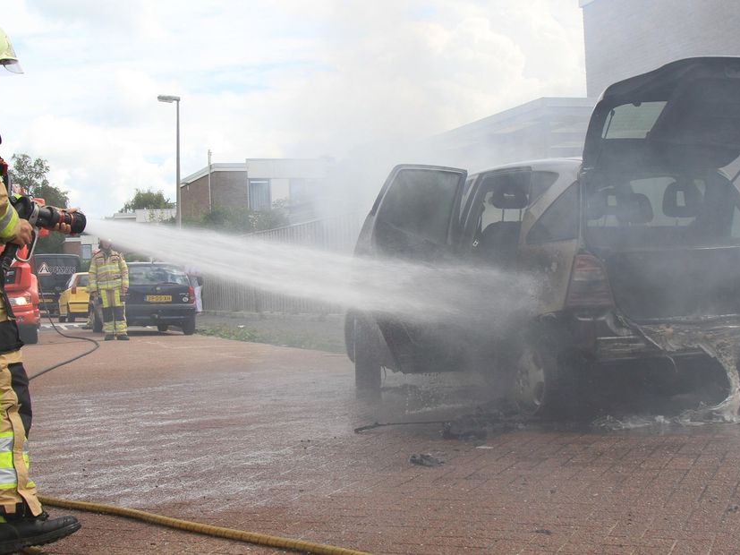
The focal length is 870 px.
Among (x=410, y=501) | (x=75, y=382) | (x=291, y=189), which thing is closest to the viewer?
(x=410, y=501)

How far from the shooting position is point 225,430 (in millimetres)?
5854

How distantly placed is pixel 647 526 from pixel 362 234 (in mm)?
3303

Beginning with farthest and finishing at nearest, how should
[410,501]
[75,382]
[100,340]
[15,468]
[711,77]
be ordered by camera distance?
[100,340] > [75,382] > [711,77] > [410,501] > [15,468]

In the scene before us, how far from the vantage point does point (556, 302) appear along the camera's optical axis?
16.9ft

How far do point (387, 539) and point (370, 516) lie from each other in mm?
316

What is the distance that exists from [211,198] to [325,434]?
129 ft

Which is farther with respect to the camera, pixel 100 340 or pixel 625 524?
pixel 100 340

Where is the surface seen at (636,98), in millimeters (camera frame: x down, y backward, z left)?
(-1007, -4934, -1504)

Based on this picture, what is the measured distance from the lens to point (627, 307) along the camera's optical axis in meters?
5.15

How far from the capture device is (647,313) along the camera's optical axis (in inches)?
204

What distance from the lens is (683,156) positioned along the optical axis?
5.36 meters

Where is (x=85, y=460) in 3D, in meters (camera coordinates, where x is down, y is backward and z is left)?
(1.05, -4.99, 1.63)

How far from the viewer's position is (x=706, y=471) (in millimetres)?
4205

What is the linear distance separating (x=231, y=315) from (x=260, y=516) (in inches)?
866

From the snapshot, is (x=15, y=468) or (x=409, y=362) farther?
(x=409, y=362)

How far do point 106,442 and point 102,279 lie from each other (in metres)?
10.0

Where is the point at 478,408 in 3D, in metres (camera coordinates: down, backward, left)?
(0.89, -5.91, -0.73)

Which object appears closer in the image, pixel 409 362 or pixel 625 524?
pixel 625 524

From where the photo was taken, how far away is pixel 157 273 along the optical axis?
17305mm

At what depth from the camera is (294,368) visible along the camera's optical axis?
31.7ft

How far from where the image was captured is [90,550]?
3.32 m

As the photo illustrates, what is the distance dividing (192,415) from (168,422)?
0.31 m
